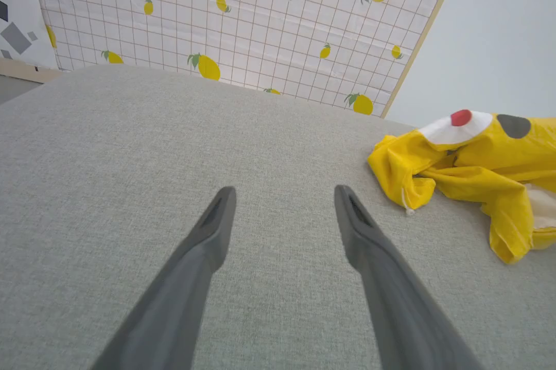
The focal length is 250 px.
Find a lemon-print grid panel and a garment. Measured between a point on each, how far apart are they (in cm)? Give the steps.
Lemon-print grid panel: pixel (255, 40), depth ≈ 82.3 cm
Garment: pixel (487, 164), depth ≈ 25.6 cm
Difference in the image plane ≈ 51.8 cm
Depth difference = 82.3 - 25.6 = 56.7 cm
Total distance = √(difference in the image plane² + depth difference²) = √(51.8² + 56.7²) = 76.8 cm
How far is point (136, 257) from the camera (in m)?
0.17
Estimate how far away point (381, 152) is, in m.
0.27
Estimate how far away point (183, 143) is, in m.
0.26
